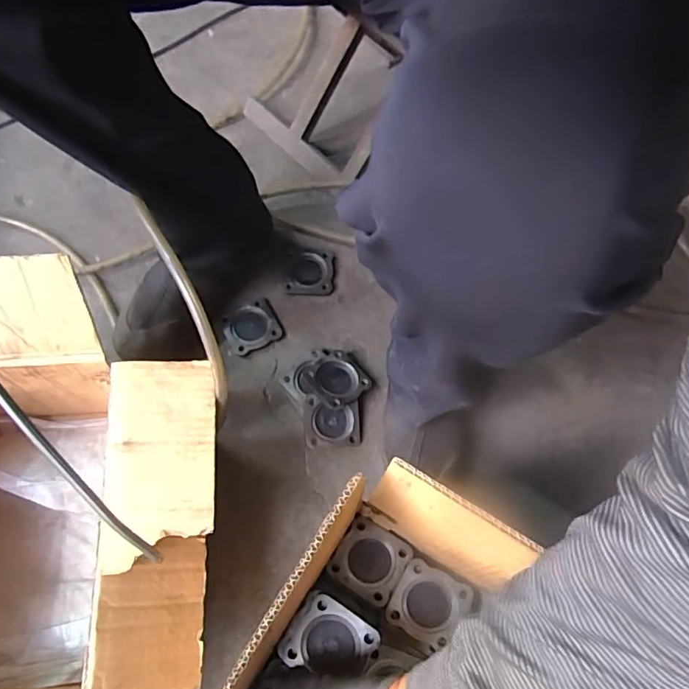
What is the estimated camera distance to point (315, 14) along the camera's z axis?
0.891 metres

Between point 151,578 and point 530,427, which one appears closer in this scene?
point 151,578

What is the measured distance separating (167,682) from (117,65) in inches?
20.89

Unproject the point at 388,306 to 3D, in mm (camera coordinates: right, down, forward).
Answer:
(57, -45, 715)

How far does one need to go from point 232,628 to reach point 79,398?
314mm

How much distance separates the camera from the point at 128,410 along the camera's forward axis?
47.2 centimetres

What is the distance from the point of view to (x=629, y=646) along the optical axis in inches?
8.44

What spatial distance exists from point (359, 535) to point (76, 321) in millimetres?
345

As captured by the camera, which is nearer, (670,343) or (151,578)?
(151,578)

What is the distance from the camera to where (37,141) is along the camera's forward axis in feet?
2.445

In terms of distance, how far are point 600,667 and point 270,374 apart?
50.4cm

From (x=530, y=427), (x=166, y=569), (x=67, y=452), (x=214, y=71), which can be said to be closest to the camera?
(x=166, y=569)

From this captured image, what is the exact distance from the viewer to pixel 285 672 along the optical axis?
0.415 metres

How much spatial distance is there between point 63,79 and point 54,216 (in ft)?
1.219

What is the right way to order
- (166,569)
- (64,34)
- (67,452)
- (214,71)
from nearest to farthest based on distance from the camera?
(64,34) → (166,569) → (67,452) → (214,71)

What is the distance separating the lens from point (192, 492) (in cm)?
44.9

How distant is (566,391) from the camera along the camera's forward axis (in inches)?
27.14

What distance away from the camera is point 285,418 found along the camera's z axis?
2.098 feet

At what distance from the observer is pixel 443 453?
600 mm

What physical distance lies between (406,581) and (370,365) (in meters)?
0.285

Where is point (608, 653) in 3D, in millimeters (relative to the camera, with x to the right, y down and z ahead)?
(117, 138, 220)

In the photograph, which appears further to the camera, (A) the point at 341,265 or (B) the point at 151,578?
(A) the point at 341,265

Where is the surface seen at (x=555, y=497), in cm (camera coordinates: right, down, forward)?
(25.8, 19.3, 63.4)
